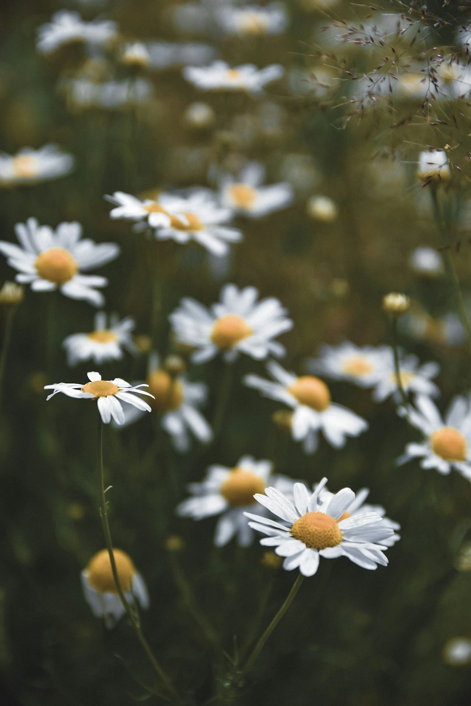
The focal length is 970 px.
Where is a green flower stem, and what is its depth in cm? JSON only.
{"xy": [271, 627], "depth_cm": 25.3}
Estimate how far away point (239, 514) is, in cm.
36.2
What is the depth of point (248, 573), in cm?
38.1
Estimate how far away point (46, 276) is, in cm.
34.7
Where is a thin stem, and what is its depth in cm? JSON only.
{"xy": [119, 589], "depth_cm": 27.5}
